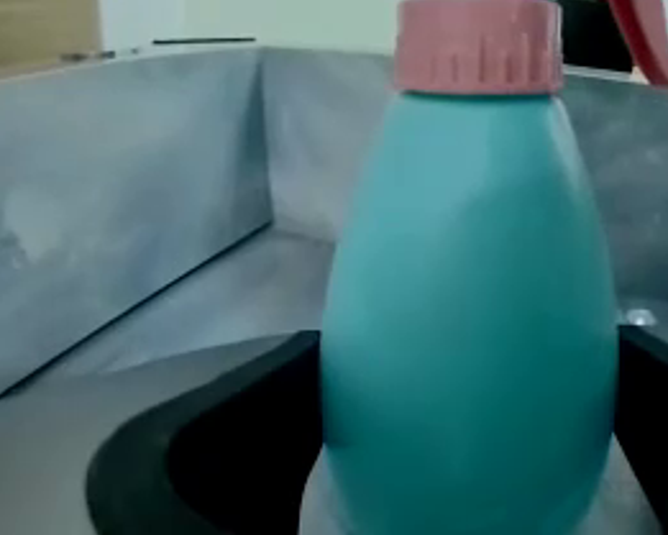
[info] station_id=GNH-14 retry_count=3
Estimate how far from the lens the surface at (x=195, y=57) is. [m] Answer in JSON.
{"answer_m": 0.205}

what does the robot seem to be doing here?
gripping or picking up a bottle

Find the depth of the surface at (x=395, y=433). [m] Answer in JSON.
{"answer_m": 0.092}

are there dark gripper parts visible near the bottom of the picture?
yes, there are dark gripper parts near the bottom.

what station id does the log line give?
the station id is GNH-14.

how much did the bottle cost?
i can't tell the price of the bottle from a photo.

